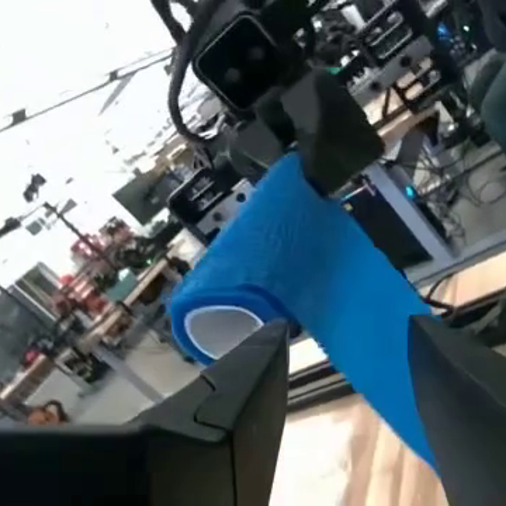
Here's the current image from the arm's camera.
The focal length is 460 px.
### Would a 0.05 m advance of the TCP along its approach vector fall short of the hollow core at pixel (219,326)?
No.

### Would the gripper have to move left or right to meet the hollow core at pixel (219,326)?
Left.

